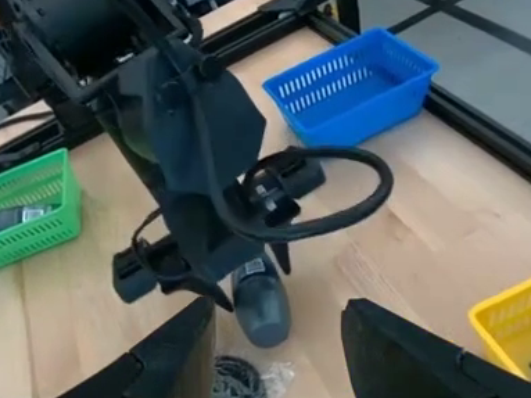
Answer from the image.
Question: How far must the end effector travel sideways and vertically to aim directly at the yellow tray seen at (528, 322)?
Answer: 19.8cm right, 11.1cm down.

Question: How much approach distance remains between the fingertips and the yellow tray?
Answer: Approx. 18.2cm.

